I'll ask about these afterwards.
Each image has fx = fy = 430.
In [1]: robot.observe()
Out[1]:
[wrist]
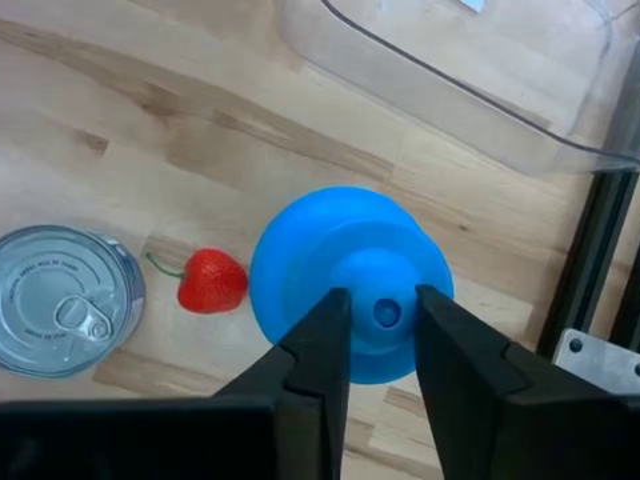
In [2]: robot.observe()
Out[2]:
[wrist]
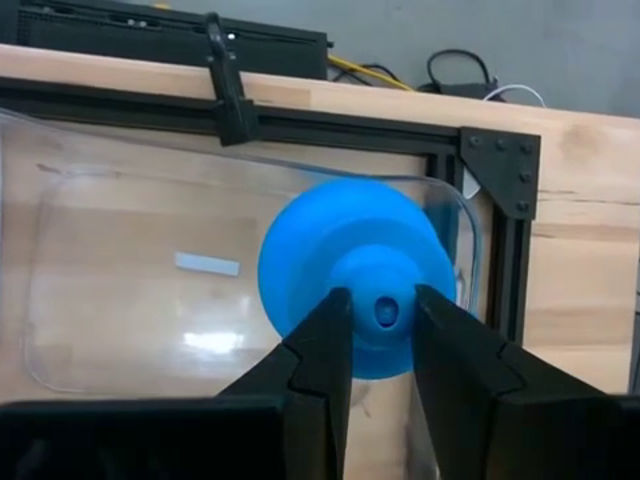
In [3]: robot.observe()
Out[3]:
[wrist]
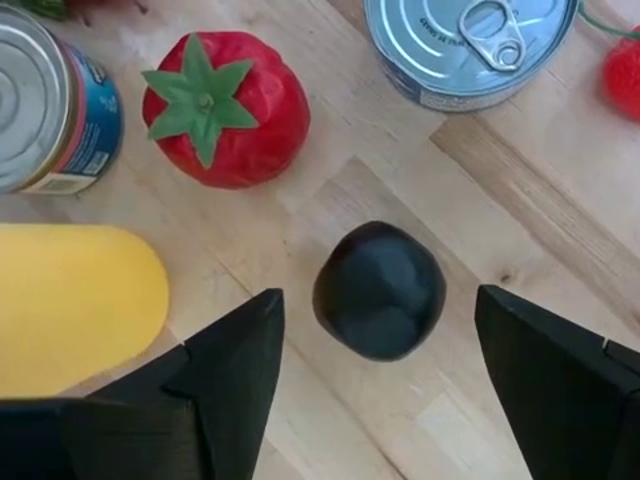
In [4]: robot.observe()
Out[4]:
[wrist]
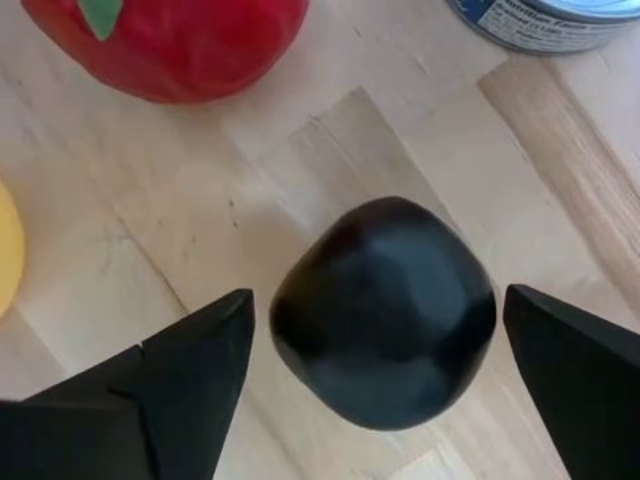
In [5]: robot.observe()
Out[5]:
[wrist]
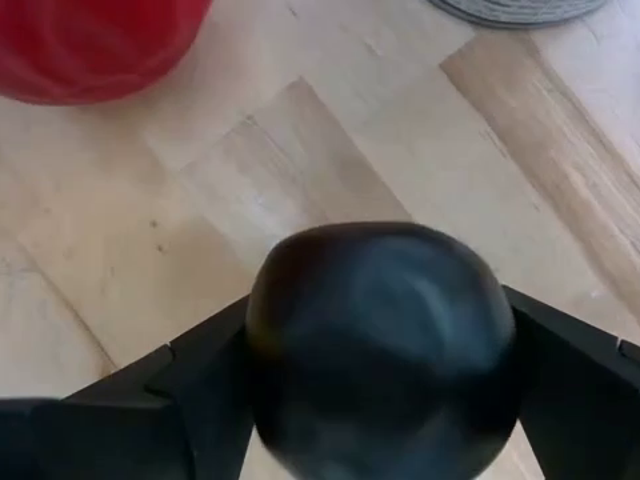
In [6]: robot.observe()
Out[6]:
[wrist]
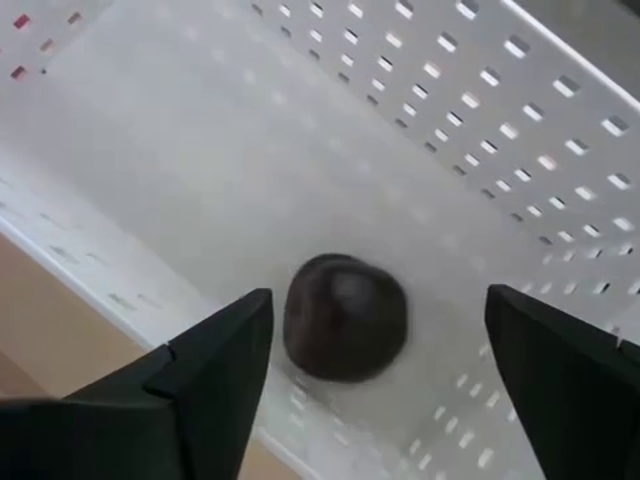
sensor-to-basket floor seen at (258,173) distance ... 234 mm
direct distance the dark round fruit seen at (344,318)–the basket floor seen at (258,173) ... 90 mm
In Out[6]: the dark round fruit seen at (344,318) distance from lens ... 201 mm
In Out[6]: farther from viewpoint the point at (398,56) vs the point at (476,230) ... the point at (476,230)
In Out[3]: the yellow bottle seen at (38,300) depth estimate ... 151 mm
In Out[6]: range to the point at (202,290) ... 226 mm
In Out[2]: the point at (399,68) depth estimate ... 1091 mm
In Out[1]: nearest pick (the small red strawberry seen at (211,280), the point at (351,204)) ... the point at (351,204)
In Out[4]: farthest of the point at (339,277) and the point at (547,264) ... the point at (547,264)
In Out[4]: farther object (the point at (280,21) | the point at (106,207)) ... the point at (106,207)
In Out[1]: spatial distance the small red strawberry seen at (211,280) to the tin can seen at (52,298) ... 86 mm
